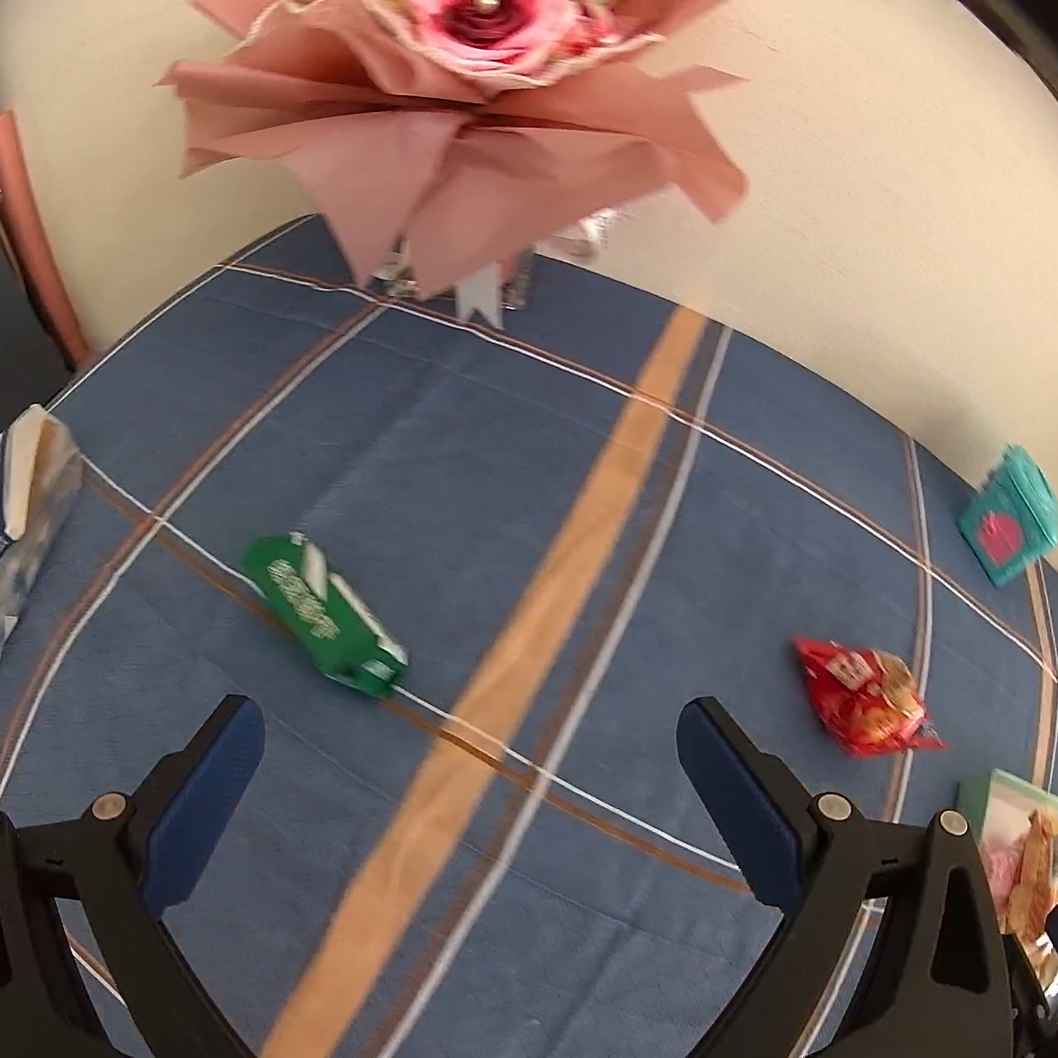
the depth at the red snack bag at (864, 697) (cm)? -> It's roughly 16.2 centimetres from the lens.
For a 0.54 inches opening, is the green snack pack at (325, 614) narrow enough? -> Nope
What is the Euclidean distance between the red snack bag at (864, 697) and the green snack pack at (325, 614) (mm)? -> 230 millimetres or so.
